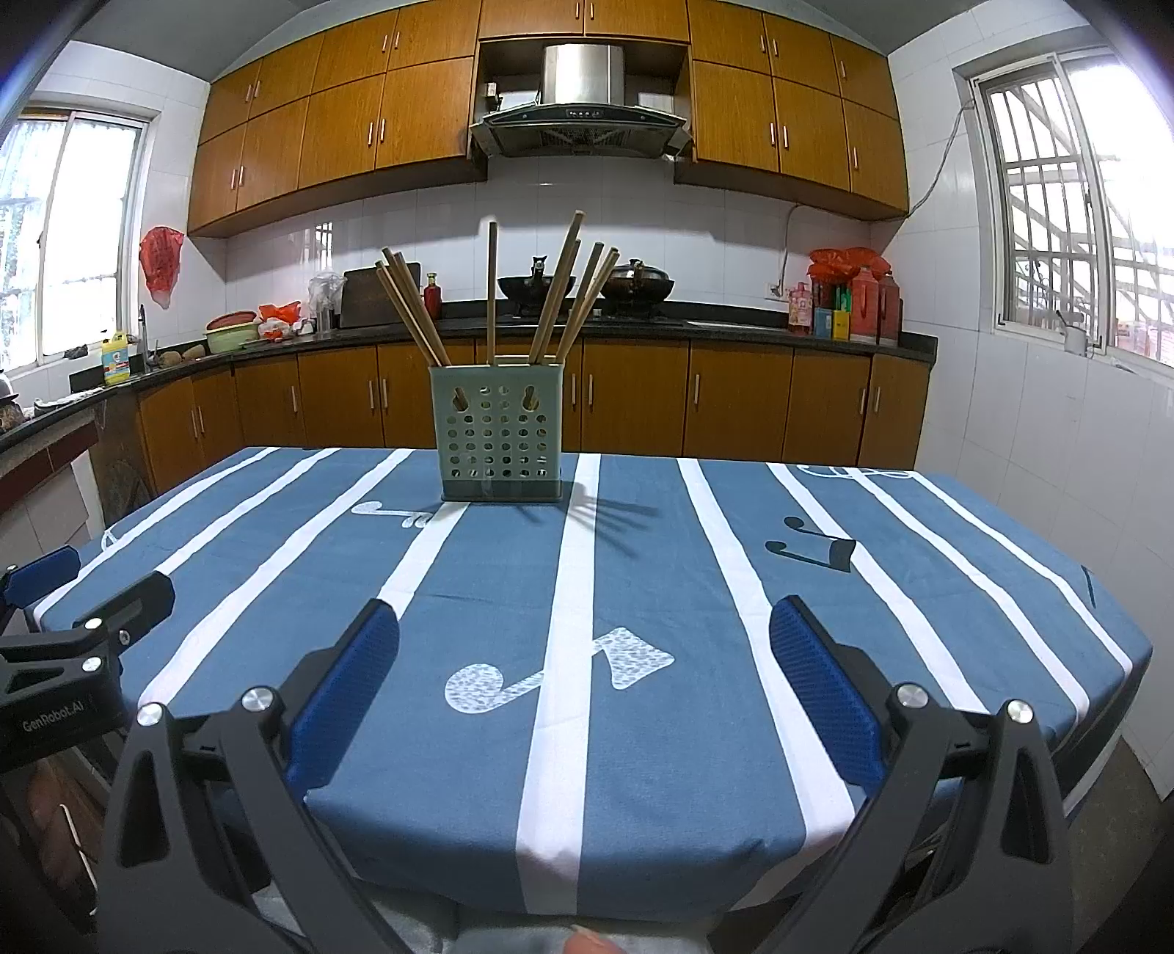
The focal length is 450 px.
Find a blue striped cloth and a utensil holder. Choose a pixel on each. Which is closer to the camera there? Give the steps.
Blue striped cloth: pixel (585, 730), depth ≈ 20.8 cm
Utensil holder: pixel (499, 419), depth ≈ 43.6 cm
Depths: 20.8 < 43.6
Closer to the camera: blue striped cloth
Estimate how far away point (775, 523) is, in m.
0.43
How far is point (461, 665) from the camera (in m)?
0.25
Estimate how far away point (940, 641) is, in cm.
24.4
